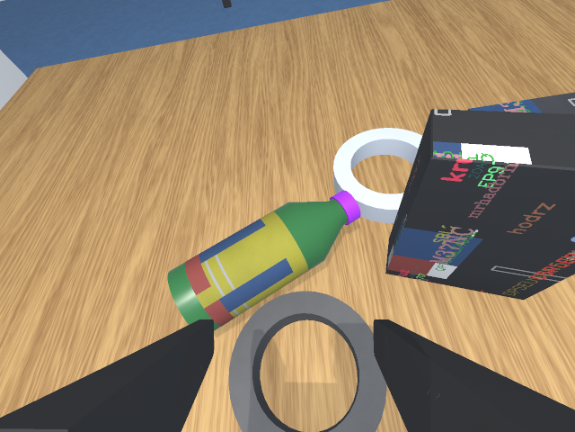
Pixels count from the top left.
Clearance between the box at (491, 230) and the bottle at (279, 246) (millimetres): 29
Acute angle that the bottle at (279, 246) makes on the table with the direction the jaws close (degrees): 31
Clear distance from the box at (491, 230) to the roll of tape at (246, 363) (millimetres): 49
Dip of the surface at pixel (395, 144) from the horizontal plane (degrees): 89
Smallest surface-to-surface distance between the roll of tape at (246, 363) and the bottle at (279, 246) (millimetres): 4
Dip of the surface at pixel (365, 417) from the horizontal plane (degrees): 0
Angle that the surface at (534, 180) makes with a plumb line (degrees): 0
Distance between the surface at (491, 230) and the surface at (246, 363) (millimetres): 184
